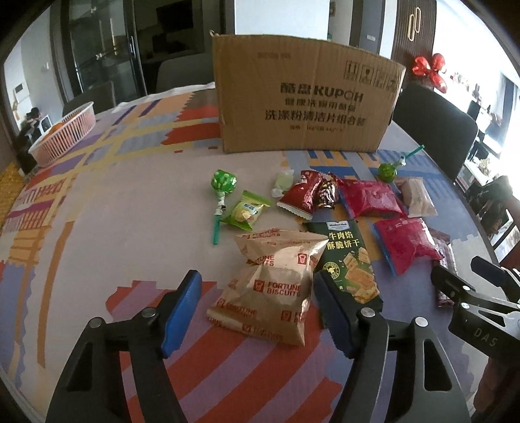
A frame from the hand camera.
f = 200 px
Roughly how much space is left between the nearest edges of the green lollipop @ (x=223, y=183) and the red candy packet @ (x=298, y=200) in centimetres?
4.2

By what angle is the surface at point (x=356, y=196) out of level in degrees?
25

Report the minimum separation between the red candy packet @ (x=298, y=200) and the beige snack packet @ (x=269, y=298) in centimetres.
3.9

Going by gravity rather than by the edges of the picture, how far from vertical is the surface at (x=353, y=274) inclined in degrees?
86

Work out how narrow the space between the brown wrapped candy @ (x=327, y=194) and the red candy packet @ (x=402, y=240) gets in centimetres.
4.2

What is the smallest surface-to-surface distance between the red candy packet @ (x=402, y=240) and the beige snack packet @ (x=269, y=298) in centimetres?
6.5

